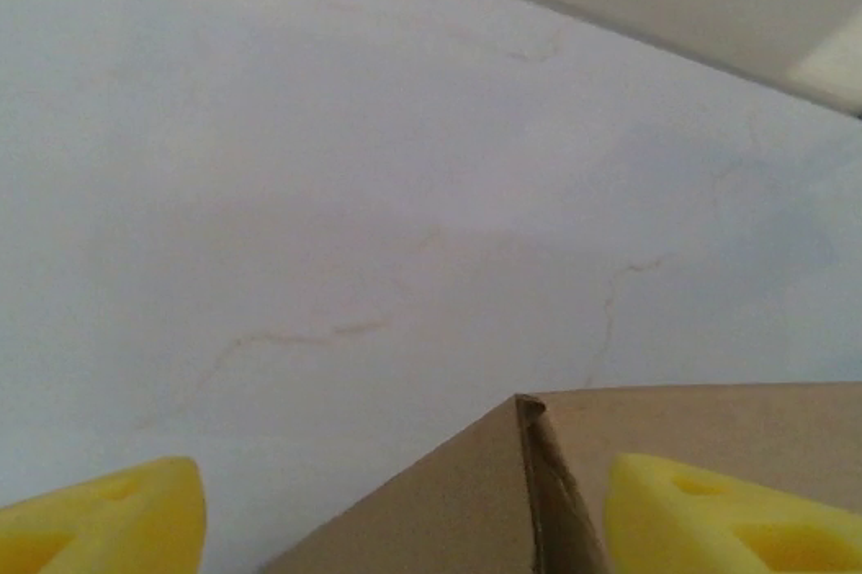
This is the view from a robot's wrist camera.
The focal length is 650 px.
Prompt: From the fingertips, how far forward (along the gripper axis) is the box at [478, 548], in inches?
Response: 0.7

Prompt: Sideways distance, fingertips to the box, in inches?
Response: 0.6 to the right

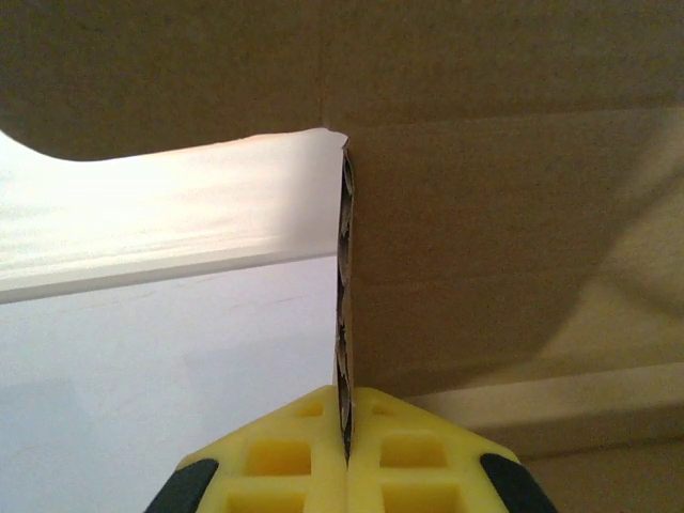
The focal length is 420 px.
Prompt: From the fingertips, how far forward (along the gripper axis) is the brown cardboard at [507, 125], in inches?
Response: 0.3

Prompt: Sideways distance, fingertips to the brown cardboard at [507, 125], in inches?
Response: 1.1 to the right

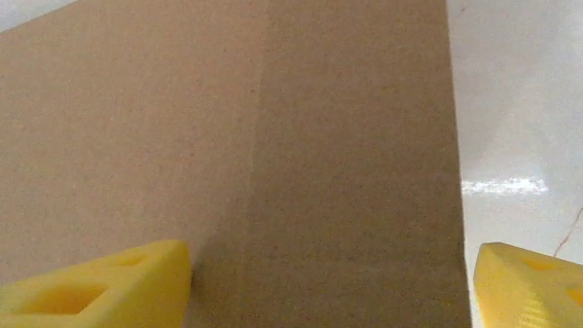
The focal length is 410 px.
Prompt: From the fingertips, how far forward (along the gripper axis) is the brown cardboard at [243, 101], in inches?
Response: 1.1

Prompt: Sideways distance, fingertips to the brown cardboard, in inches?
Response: 0.9 to the left

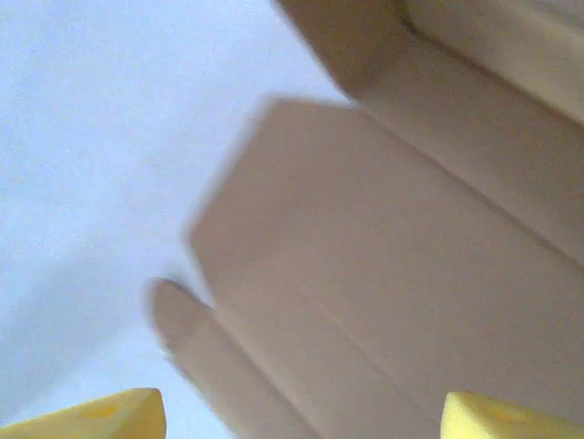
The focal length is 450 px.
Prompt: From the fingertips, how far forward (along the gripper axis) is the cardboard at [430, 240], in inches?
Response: 5.7

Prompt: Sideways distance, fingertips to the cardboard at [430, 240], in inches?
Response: 2.6 to the right

